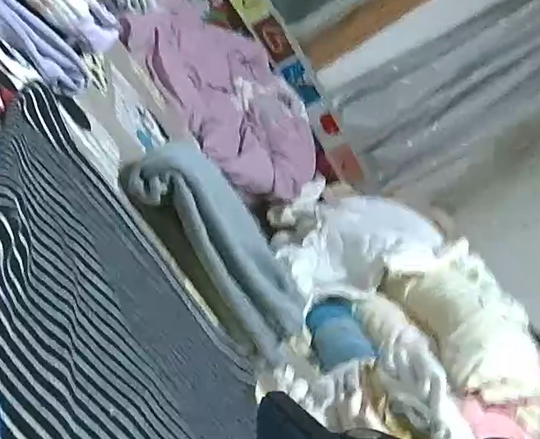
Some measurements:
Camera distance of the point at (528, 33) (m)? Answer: The camera is 1.951 meters from the point at (528, 33).
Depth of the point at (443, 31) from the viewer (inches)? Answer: 75.6 inches.
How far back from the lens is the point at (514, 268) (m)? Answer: It's 1.783 meters away.
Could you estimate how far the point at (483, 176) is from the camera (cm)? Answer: Roughly 214.1 centimeters.
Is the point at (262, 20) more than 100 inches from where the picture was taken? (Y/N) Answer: N
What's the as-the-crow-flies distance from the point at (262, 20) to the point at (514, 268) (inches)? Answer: They're about 41.1 inches apart.
